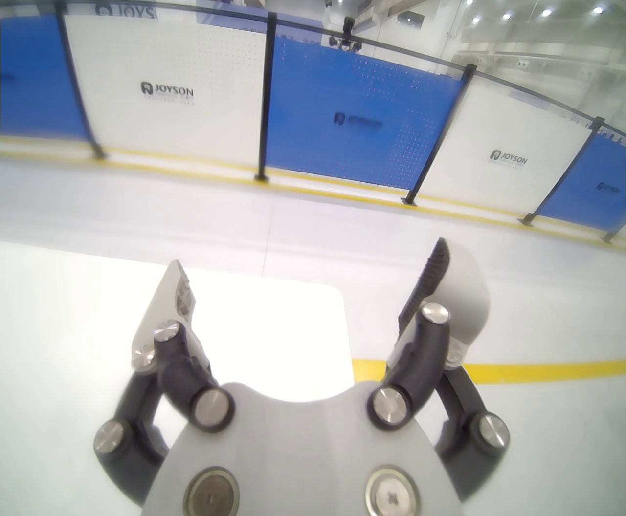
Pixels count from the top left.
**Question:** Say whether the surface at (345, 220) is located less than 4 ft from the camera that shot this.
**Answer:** no

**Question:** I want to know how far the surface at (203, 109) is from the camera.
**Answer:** 5.7 ft

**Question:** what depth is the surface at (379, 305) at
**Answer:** 4.2 ft

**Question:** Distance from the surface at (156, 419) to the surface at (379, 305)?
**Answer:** 3.8 ft

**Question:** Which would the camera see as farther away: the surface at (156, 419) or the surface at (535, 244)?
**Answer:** the surface at (535, 244)

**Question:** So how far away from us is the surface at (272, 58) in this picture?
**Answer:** 5.1 ft

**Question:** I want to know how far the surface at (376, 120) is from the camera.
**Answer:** 6.1 ft

